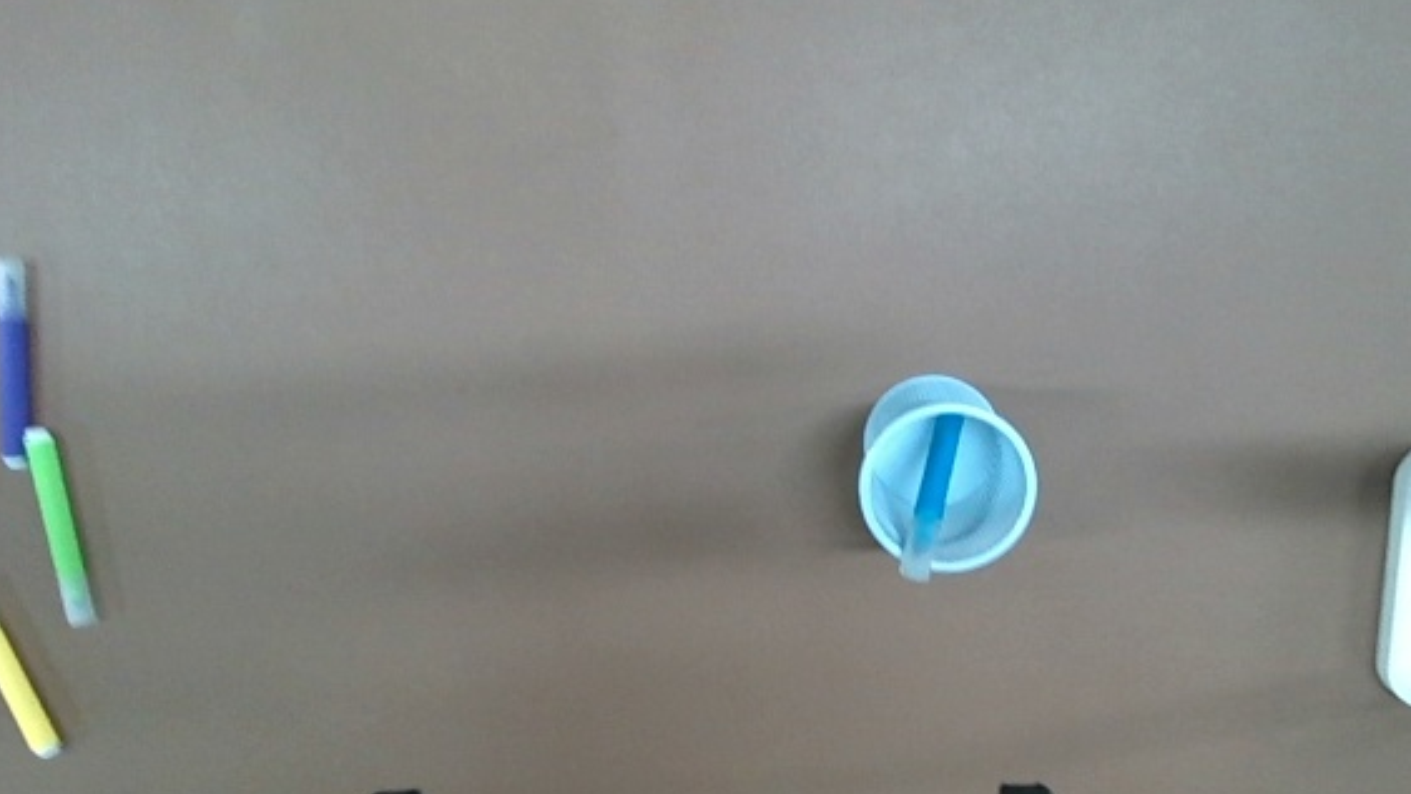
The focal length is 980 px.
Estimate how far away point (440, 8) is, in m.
0.554
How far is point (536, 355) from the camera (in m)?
0.596
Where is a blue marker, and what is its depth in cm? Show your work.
Position in the image: (6, 270)
Opposite edges: (9, 256), (18, 467)
Apparent size = sqrt((18 - 9)^2 + (467 - 256)^2) = 211 px
Physical size: about 13.4 cm
Depth = focal length * physical size / apparent size = 980 * 13.4 / 211 = 62.2 cm
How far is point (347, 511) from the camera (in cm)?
62.8
